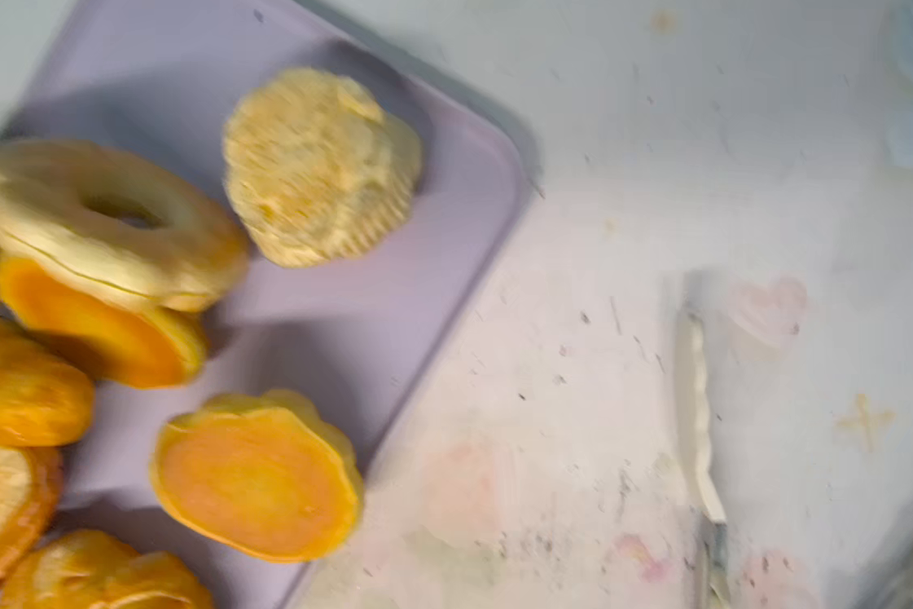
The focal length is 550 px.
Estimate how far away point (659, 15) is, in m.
0.284
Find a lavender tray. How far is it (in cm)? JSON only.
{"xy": [183, 30], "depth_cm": 30.7}
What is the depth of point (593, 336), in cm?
28.0
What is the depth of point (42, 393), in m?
0.234
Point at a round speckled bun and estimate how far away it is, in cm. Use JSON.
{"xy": [319, 152], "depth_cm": 24.1}
